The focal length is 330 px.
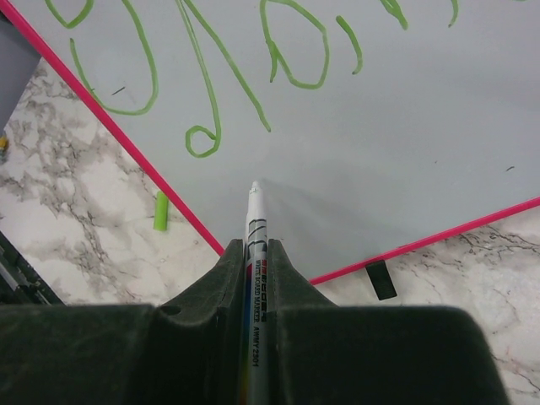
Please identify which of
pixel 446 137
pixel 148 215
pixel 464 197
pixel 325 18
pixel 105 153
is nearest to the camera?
pixel 325 18

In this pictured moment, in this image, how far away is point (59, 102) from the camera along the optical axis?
474 millimetres

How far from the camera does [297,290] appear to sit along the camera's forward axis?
0.296 feet

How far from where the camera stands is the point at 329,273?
241 mm

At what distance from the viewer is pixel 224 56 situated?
162 mm

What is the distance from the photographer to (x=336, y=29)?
156 mm

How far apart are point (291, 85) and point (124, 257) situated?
11.03 inches

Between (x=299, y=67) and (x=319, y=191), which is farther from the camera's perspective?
(x=319, y=191)

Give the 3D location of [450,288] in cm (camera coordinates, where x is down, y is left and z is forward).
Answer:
(5.8, -12.4, 22.9)

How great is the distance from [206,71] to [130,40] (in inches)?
1.50

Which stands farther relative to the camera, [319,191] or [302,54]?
[319,191]

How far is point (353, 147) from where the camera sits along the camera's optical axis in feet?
0.61

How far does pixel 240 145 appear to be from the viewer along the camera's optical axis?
18.8 cm

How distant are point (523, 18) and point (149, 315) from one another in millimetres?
202

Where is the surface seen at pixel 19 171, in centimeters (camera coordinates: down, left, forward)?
(-4.8, 36.8, 47.7)

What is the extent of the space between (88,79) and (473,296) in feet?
0.88

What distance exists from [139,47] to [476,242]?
0.24 m

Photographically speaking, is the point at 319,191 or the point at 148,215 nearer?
the point at 319,191

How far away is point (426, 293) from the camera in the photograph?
9.23 inches

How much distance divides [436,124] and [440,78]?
0.080ft

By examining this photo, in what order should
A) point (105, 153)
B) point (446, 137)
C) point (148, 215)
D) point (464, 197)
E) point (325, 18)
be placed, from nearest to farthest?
point (325, 18) → point (446, 137) → point (464, 197) → point (148, 215) → point (105, 153)

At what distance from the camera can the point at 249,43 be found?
0.16 m

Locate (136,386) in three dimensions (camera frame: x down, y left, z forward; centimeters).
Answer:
(1.8, 1.3, 3.2)
